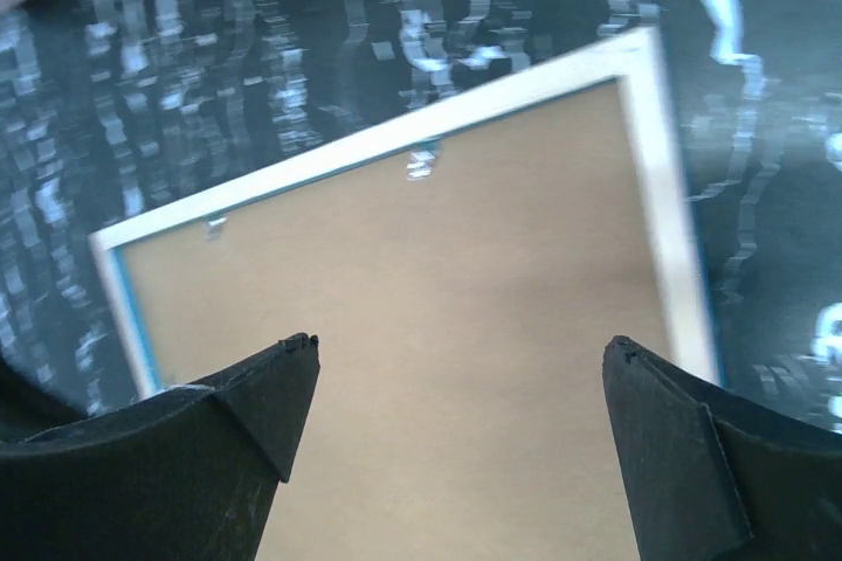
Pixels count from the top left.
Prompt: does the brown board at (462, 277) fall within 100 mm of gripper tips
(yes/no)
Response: no

